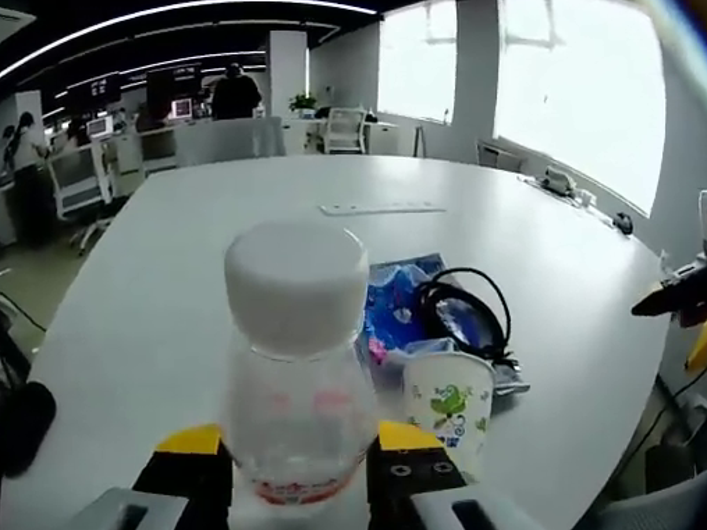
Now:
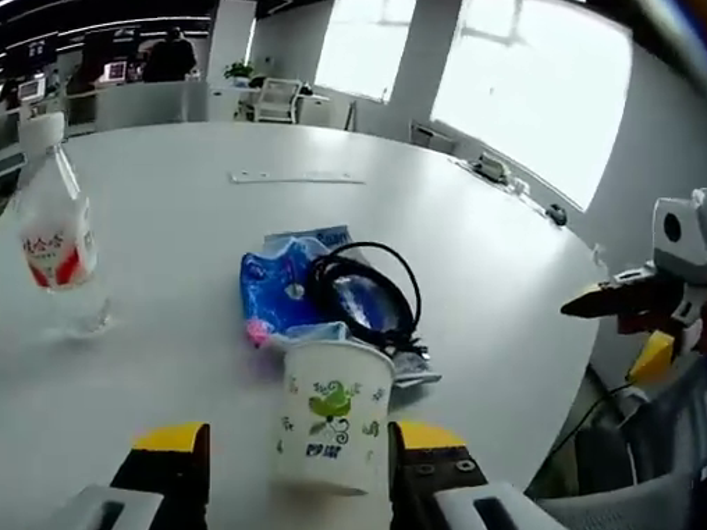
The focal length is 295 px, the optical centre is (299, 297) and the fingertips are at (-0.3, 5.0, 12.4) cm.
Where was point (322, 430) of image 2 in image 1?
[444, 425]
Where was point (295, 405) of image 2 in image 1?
[419, 407]
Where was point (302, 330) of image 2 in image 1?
[416, 346]
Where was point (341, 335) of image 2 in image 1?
[450, 349]
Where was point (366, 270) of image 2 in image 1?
[461, 293]
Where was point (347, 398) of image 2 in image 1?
[462, 398]
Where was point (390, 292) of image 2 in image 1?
[483, 312]
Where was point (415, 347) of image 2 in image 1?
[508, 360]
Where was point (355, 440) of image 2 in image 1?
[470, 433]
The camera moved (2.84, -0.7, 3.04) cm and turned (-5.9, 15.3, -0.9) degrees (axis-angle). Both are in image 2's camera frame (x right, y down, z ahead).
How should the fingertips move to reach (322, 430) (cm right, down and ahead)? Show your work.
Same point in image 1: (444, 425)
Lens distortion: too large to triangulate
Estimated depth ≈ 13.6 cm
Right of the camera ≈ 1.2 cm
Down from the camera ≈ 6.7 cm
From the fingertips = (right, down, depth) − fingertips = (1.2, 6.7, 13.6) − (-0.3, 5.0, 12.4) = (1.5, 1.7, 1.2) cm
Is that point where the fingertips would close? maybe
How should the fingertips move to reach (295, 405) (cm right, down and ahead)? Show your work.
Same point in image 1: (419, 407)
Lens distortion: too large to triangulate
Estimated depth ≈ 15.1 cm
Right of the camera ≈ -0.2 cm
Down from the camera ≈ 5.8 cm
From the fingertips = (right, down, depth) − fingertips = (-0.2, 5.8, 15.1) − (-0.3, 5.0, 12.4) = (0.1, 0.8, 2.7) cm
Is that point where the fingertips would close? no
